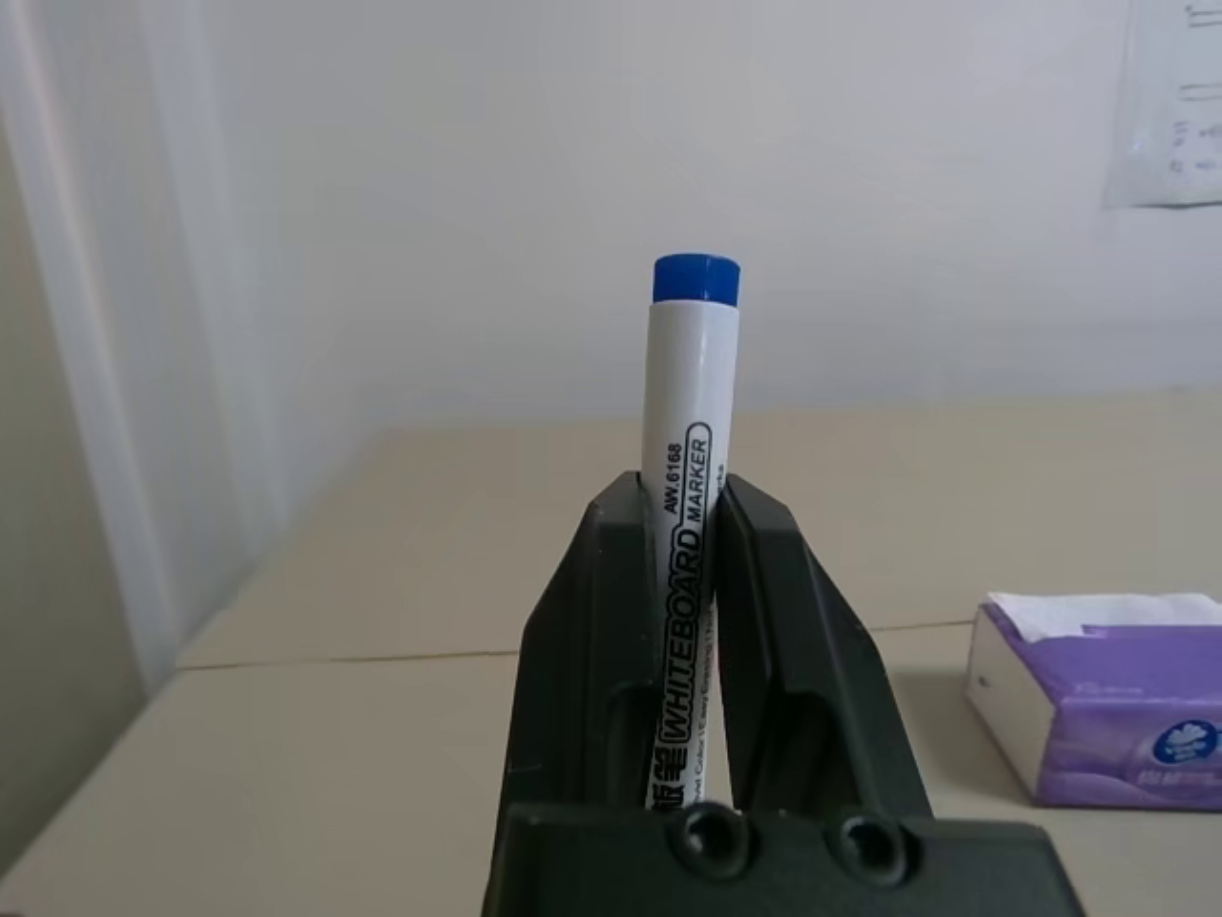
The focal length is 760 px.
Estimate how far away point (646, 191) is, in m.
1.106
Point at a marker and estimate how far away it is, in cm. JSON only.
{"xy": [694, 314], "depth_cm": 11.6}
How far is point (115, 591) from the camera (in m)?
1.134
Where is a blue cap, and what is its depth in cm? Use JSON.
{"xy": [707, 277], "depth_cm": 11.6}
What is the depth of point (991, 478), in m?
0.772
